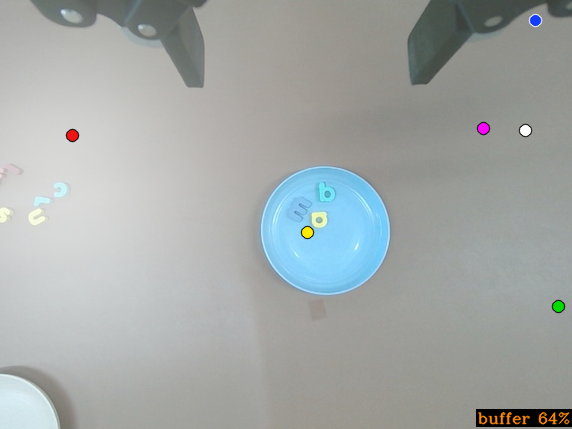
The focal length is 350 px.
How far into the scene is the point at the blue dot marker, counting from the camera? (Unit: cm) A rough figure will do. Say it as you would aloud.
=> Sixty centimetres
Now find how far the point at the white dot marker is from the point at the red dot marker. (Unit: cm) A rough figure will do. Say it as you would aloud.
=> Seventy-six centimetres
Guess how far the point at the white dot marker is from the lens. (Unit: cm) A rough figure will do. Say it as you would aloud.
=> Fifty-eight centimetres
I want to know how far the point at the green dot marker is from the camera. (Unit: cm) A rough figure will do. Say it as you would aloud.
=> Fifty-four centimetres
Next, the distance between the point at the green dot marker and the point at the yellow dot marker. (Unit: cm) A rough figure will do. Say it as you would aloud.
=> Forty-one centimetres
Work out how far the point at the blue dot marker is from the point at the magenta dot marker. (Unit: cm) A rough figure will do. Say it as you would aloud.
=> Twenty-two centimetres
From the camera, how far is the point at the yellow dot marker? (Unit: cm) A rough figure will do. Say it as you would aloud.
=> Fifty-five centimetres
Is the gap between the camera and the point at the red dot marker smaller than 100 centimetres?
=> Yep
